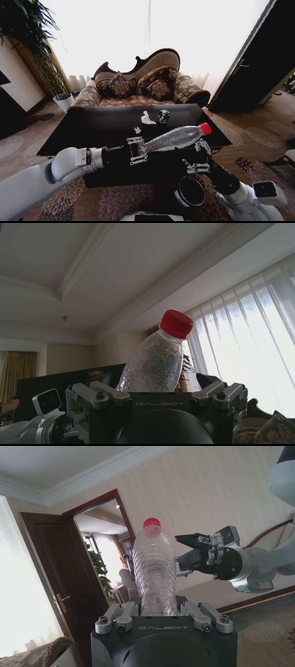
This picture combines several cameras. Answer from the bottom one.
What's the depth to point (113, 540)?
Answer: Point (113, 540) sits about 370.3 cm away.
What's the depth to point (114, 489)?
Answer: Point (114, 489) sits about 251.5 cm away.
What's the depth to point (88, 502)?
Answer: Point (88, 502) sits about 257.2 cm away.
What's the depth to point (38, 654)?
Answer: Point (38, 654) sits about 113.6 cm away.
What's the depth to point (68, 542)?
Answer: Point (68, 542) sits about 252.1 cm away.
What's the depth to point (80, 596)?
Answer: Point (80, 596) sits about 238.9 cm away.
